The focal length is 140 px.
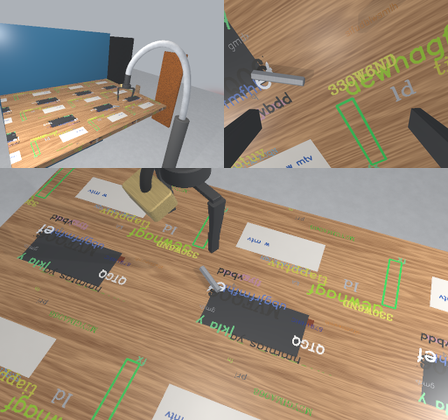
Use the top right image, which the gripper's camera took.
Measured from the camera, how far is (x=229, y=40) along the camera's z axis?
0.440 ft

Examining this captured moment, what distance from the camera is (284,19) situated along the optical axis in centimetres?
12.8

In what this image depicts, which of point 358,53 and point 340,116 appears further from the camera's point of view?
point 340,116

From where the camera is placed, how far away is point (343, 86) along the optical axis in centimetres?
14.7

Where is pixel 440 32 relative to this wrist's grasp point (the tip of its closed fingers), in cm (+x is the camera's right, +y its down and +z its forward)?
(9.5, -6.9, 3.7)

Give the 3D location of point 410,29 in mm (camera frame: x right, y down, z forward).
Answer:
(67, -49, 129)

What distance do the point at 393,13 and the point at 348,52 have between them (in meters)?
0.052

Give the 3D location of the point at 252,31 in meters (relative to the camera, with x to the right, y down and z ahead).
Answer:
(-0.077, -0.048, 0.131)

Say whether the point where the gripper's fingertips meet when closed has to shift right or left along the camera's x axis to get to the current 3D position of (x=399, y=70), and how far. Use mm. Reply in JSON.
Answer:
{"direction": "right", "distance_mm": 63}

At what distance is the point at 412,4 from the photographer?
12.3cm

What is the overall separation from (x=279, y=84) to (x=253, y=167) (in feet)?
0.398

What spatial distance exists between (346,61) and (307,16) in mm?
54

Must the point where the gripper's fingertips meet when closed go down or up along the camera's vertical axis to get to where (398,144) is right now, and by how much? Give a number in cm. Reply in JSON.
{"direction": "down", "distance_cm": 4.9}

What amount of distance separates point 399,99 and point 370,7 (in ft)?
0.311

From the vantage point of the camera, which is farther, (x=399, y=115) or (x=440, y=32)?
(x=399, y=115)

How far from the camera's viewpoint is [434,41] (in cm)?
13.2

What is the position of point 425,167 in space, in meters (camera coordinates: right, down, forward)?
(0.111, 0.104, 0.179)

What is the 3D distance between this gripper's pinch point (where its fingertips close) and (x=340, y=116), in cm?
6.7

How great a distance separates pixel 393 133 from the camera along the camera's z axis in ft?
0.537

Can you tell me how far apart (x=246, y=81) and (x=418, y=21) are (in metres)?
0.174

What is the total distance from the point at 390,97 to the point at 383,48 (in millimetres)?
52

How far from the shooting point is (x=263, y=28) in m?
0.131

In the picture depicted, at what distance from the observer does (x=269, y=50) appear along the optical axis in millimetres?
136

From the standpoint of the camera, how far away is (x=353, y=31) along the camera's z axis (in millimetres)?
130
